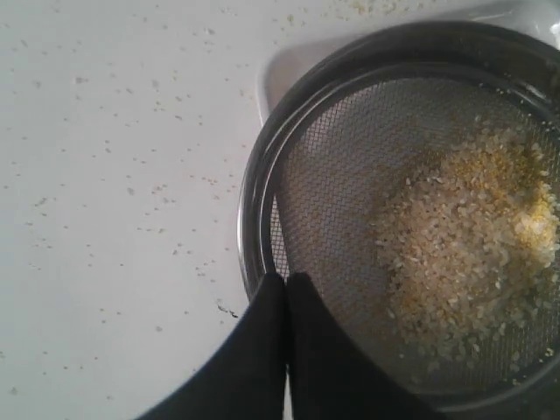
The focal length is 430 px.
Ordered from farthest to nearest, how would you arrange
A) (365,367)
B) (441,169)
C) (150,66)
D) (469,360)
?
1. (150,66)
2. (441,169)
3. (469,360)
4. (365,367)

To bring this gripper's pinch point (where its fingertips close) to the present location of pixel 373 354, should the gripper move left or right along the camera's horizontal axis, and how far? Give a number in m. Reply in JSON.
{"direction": "right", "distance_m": 0.051}

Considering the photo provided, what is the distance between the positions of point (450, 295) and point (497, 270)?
27 millimetres

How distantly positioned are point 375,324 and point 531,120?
151mm

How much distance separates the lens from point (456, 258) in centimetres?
23.3

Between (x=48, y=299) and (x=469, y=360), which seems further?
(x=48, y=299)

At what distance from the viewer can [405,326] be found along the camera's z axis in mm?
238

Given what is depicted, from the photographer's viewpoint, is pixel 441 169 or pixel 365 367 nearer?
pixel 365 367

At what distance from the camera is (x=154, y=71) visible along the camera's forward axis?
0.283m

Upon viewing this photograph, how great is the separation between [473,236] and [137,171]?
0.202m

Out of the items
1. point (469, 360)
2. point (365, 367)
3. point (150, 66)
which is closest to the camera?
point (365, 367)

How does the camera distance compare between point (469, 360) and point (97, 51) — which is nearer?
point (469, 360)

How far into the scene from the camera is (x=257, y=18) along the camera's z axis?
0.284 metres

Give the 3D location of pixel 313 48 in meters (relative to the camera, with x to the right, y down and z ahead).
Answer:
(0.022, -0.088, 0.269)

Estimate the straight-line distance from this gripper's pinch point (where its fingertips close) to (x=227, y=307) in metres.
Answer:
0.148

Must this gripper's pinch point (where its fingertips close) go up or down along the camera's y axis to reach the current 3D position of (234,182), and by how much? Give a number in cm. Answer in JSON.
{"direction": "up", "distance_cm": 3.7}

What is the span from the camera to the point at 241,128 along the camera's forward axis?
0.274 metres

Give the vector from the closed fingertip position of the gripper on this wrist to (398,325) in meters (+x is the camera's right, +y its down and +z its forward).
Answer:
(0.064, 0.042, 0.120)

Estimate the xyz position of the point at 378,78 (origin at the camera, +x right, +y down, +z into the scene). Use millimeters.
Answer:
(60, -68, 262)

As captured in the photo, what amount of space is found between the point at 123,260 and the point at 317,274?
11.9 cm

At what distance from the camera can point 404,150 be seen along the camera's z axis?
26.2 centimetres

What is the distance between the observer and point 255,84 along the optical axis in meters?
0.278

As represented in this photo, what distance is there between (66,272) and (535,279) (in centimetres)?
27.2

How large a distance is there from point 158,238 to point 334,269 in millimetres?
109

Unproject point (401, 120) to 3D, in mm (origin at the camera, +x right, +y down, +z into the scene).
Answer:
(75, -43, 265)

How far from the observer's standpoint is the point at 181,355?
0.842ft

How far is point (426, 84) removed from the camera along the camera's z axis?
26.5cm
